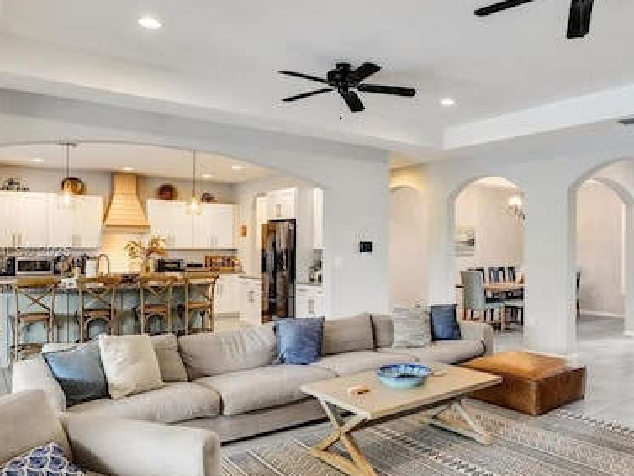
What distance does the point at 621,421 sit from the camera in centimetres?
397

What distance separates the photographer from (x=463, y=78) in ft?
15.2

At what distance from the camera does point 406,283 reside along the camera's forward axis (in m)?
9.82

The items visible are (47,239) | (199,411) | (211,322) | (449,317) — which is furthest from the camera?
(47,239)

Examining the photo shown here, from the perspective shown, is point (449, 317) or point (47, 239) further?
point (47, 239)

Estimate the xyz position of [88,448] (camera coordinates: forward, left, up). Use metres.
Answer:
(2.49, 0.98, -0.93)

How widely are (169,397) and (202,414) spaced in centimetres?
25

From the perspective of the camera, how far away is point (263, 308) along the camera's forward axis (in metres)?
9.36

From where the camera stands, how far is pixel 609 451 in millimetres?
3385

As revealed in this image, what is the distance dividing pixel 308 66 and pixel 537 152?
3.36m

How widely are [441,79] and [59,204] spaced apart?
7147 millimetres

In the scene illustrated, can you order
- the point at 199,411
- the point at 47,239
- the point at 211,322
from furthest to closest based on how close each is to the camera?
1. the point at 47,239
2. the point at 211,322
3. the point at 199,411

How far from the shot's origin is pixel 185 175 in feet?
34.7

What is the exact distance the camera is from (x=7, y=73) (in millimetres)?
4298

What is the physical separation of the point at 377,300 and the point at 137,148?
12.9 ft

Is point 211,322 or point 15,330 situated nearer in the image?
point 15,330

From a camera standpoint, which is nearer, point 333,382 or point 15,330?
point 333,382

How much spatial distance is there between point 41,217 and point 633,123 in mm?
8870

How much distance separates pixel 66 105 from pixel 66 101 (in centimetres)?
3

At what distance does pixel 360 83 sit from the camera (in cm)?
463

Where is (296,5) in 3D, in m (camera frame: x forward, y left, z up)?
(3.41, 0.11, 1.44)

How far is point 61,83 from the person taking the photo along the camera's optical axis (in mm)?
4475

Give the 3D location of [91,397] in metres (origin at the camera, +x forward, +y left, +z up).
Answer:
(3.58, 1.39, -1.01)
